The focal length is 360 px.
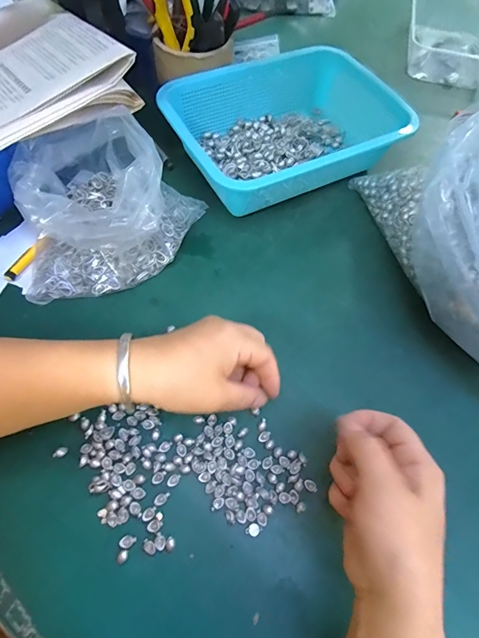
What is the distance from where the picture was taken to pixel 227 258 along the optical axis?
1.306 ft

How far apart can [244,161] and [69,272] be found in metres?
0.246

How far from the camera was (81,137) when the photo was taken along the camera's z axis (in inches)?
14.58

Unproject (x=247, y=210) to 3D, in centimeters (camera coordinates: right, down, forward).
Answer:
(0.9, -12.4, 41.6)

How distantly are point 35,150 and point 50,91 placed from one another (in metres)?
0.061

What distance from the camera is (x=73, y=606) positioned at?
0.246 metres

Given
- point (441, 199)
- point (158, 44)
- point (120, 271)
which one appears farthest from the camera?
point (158, 44)

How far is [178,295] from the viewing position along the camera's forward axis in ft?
1.204

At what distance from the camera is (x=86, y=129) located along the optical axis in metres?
0.365

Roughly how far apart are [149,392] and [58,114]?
0.885 feet

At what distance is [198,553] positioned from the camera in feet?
0.868

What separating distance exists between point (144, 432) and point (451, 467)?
0.881 feet

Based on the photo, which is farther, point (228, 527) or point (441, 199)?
point (441, 199)

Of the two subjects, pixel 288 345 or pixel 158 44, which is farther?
pixel 158 44

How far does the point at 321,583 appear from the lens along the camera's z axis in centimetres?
25.9

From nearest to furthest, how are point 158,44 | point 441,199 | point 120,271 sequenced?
point 441,199 → point 120,271 → point 158,44

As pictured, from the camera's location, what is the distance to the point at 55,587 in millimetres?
251

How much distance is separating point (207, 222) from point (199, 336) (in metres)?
0.208

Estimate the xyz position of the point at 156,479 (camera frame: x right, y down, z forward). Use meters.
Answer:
(-0.065, 0.126, 0.284)

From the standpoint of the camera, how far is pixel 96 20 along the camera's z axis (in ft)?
1.252

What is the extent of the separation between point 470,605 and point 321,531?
0.395 feet

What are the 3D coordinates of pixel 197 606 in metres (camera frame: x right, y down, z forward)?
(-0.029, 0.199, 0.251)

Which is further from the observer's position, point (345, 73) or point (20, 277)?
point (345, 73)
